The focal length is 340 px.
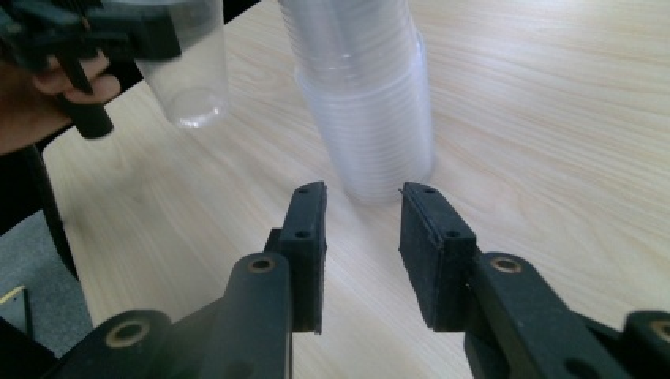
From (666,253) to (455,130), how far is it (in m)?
0.137

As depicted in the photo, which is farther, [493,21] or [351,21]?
[493,21]

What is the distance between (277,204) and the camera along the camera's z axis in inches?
10.39

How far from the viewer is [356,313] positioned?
0.195 m

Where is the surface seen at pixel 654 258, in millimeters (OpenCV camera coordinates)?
(158, 34, 168)

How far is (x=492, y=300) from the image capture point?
58mm

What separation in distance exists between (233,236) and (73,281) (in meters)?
1.377

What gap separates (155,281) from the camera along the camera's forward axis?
9.92 inches

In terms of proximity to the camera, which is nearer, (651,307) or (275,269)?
(275,269)

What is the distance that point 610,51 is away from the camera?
26.0 cm

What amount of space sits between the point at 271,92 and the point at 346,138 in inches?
7.81

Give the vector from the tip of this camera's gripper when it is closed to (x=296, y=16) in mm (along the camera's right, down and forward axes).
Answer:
(-26, -85, 44)

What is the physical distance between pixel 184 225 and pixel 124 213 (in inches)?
3.04

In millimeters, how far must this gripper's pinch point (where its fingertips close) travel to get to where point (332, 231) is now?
123

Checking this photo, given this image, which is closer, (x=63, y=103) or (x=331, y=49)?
(x=331, y=49)

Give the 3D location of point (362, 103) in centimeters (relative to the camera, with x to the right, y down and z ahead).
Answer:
(1.4, -4.3, 17.4)

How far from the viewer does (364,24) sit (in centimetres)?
14.7

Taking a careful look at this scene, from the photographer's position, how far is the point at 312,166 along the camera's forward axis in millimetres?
278

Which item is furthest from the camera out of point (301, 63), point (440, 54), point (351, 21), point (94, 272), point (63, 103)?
point (440, 54)

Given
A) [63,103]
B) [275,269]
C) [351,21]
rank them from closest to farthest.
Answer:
[275,269]
[351,21]
[63,103]

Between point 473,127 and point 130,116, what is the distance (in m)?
0.403

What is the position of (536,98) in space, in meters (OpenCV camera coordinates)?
(0.150, -0.067, 0.253)

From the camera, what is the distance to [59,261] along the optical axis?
1.357m

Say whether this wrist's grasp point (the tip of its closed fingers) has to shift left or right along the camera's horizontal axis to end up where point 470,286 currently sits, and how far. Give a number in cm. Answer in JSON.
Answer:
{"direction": "right", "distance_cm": 1.8}

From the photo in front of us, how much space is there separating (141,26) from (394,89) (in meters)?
0.128

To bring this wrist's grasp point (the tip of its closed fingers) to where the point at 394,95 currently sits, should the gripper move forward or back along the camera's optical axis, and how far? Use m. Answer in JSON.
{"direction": "forward", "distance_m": 0.062}

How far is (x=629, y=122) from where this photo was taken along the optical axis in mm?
218
